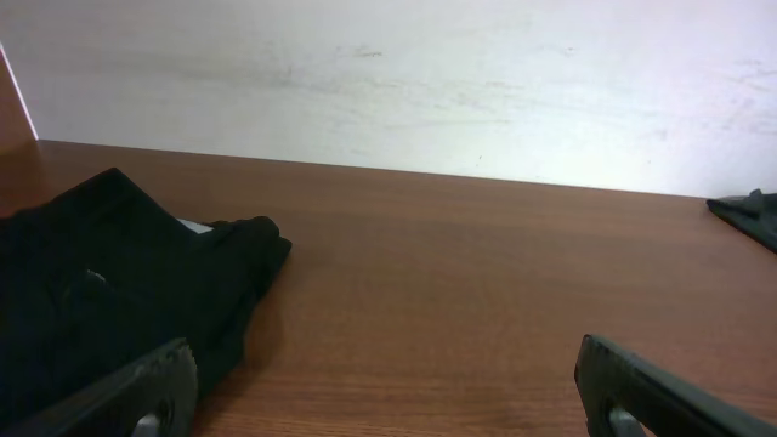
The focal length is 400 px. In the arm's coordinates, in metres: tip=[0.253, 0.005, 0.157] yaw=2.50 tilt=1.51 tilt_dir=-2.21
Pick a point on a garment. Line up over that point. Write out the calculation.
Garment: at (119, 283)
Going straight down, the gripper lands: below the image
Offset right in the image ≈ -0.212 m
Offset up in the image ≈ 0.187 m
Image right, in the arm's axes = (cos(yaw), sin(yaw)) = (cos(2.50), sin(2.50)) = (-0.801, 0.598)
Image up, in the arm's axes = (-sin(yaw), cos(yaw)) = (-0.598, -0.801)
Move = offset right × image right + offset up × image up = -0.212 × (-0.801, 0.598) + 0.187 × (-0.598, -0.801) = (0.058, -0.277) m
New position = tip + move = (0.253, 0.005) + (0.058, -0.277) = (0.311, -0.272) m
Length of the move = √(0.058² + (-0.277)²) = 0.283 m
Lined up already (within 0.02 m)? 0.283 ≥ 0.02, so no
